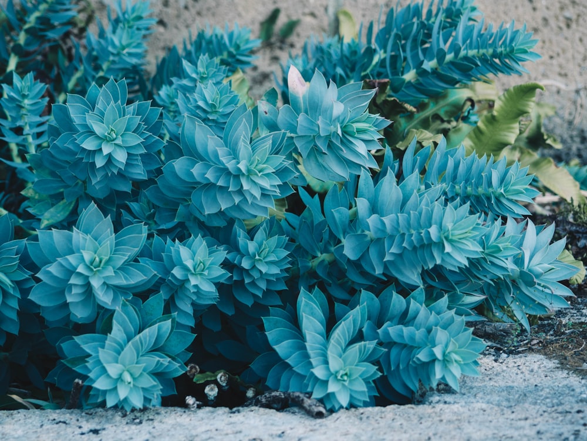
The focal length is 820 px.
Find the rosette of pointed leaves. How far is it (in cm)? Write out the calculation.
Pixel: (97, 150)
Opposite edges: (33, 211), (148, 102)
Size in pixels = √((148 - 33)² + (211 - 102)²) = 158 px
True size ≈ 9.9 cm
Distance from the camera = focal length × true size / size in pixels = 820 × 9.9 / 158 = 51.4 cm
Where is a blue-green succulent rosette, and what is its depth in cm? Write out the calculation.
Pixel: (225, 171)
Opposite edges: (148, 194), (289, 154)
Size in pixels = √((289 - 148)² + (194 - 154)²) = 147 px
True size ≈ 8.7 cm
Distance from the camera = focal length × true size / size in pixels = 820 × 8.7 / 147 = 48.5 cm
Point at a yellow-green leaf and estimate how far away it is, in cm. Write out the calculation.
Pixel: (502, 120)
Opposite edges: (471, 152), (536, 83)
Size in pixels = √((536 - 471)² + (152 - 83)²) = 95 px
True size ≈ 8.3 cm
Distance from the camera = focal length × true size / size in pixels = 820 × 8.3 / 95 = 71.6 cm
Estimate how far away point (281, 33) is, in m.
0.919
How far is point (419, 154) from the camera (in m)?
0.545
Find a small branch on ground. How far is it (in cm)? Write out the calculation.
Pixel: (288, 402)
Opposite edges: (245, 403), (325, 408)
Size in pixels = √((325 - 245)² + (408 - 403)²) = 80 px
True size ≈ 4.9 cm
Distance from the camera = focal length × true size / size in pixels = 820 × 4.9 / 80 = 50.2 cm
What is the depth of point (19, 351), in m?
0.543
